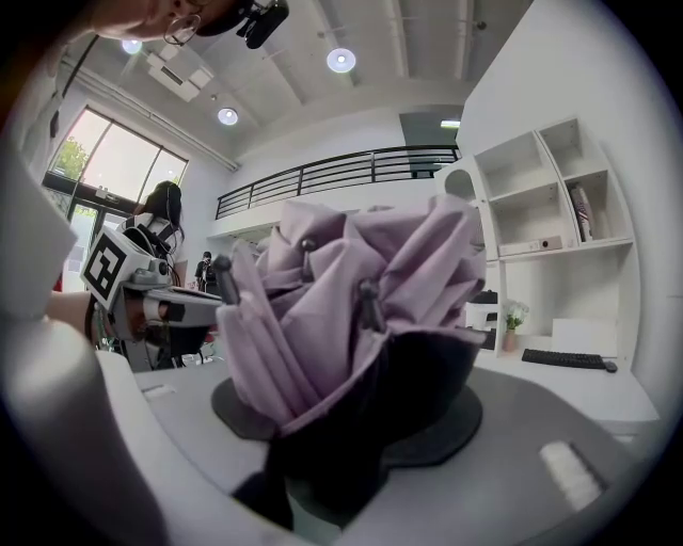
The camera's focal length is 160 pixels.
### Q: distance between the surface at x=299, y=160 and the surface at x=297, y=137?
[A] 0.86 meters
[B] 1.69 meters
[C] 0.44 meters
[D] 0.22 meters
A

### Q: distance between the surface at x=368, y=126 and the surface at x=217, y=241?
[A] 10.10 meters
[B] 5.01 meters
B

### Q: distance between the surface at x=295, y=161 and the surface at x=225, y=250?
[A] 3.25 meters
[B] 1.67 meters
A

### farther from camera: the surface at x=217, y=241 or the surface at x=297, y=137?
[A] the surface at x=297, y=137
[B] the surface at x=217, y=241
B

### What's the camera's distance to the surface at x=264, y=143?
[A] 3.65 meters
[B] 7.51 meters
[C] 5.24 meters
A

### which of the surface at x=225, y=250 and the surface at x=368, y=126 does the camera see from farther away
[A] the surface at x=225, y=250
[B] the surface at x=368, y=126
A

